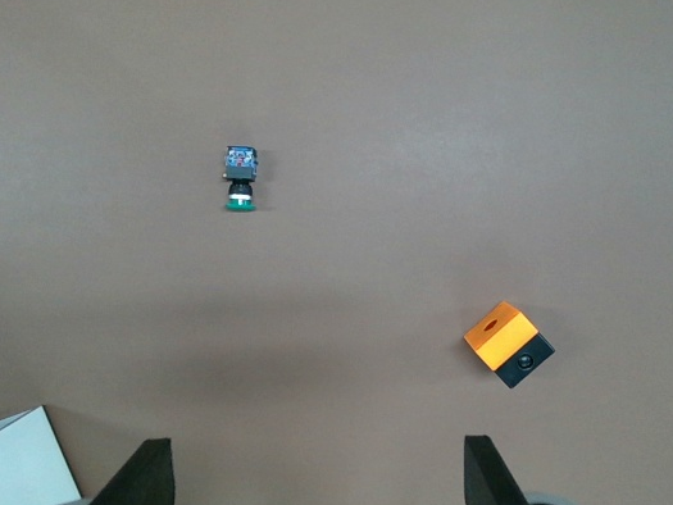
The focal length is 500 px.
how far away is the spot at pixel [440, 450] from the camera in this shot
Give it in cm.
67.6
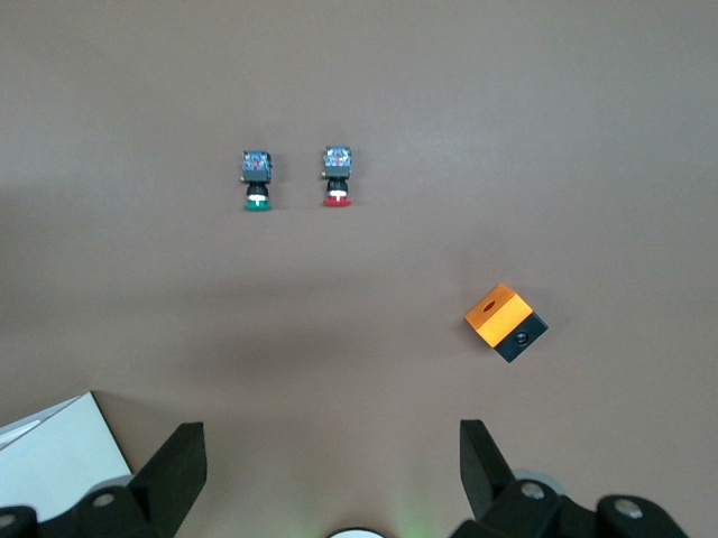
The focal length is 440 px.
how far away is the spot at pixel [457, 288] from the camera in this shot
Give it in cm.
64.0
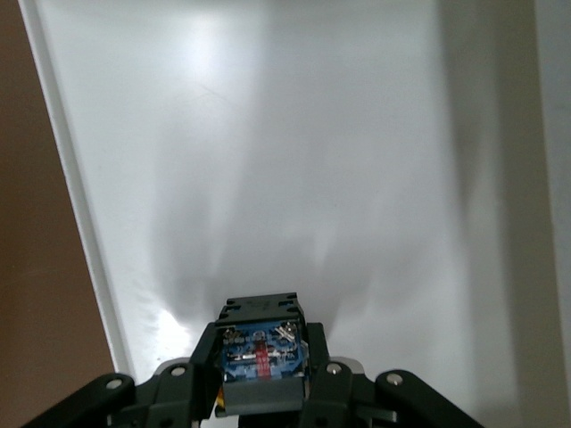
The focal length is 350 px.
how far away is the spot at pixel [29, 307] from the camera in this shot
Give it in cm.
17.8
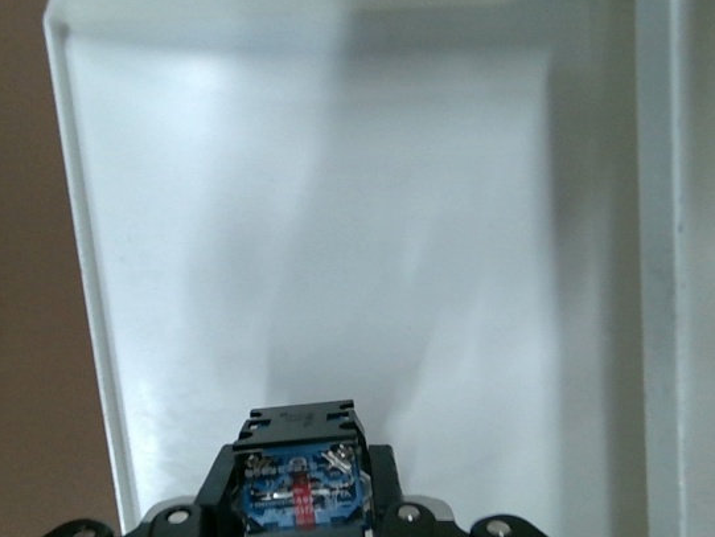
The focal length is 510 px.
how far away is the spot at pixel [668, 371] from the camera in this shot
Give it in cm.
15.4
